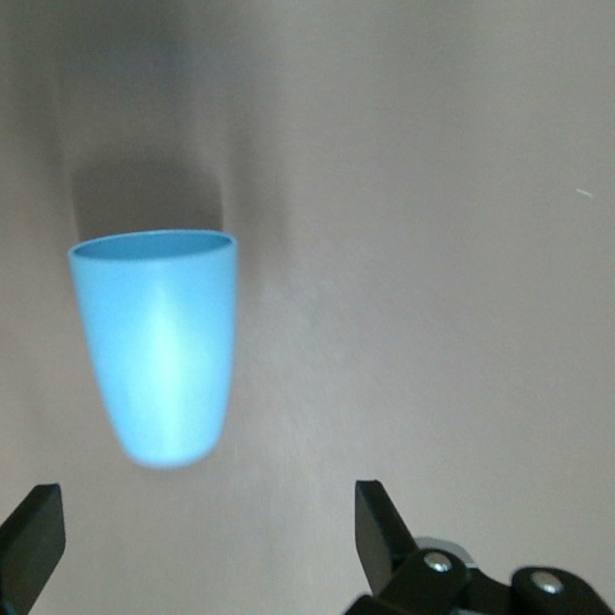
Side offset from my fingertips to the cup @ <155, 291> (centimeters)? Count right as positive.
-2.4
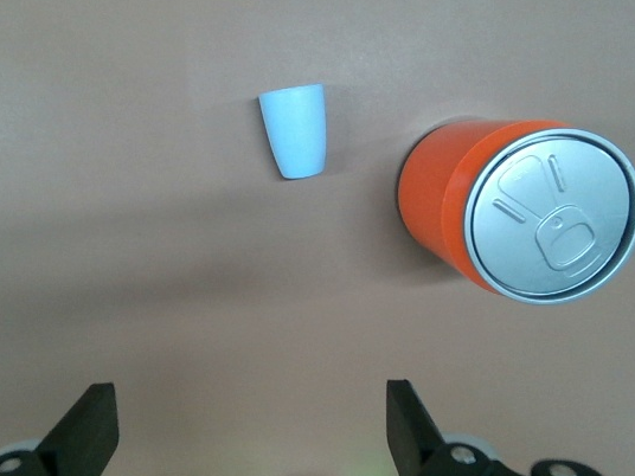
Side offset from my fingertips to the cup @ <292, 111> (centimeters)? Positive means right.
2.5
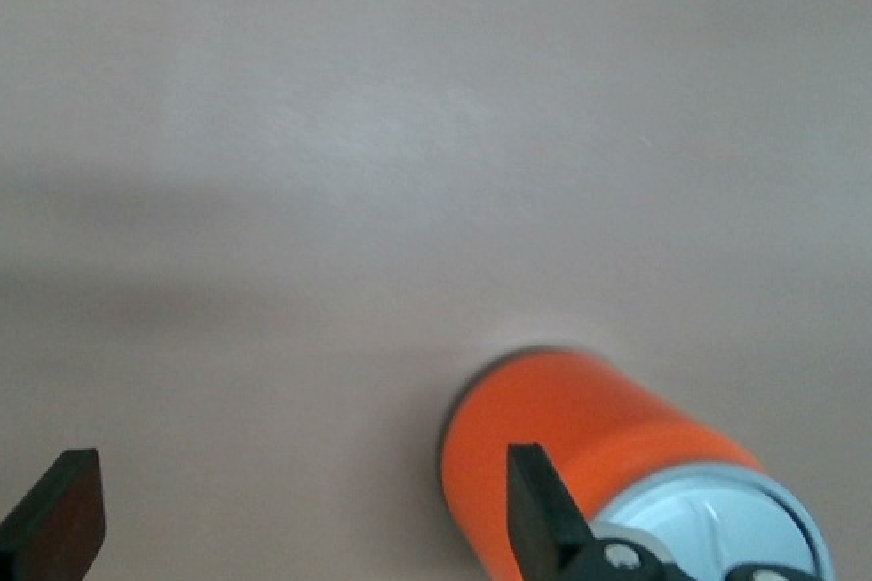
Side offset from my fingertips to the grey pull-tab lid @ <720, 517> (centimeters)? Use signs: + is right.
21.6
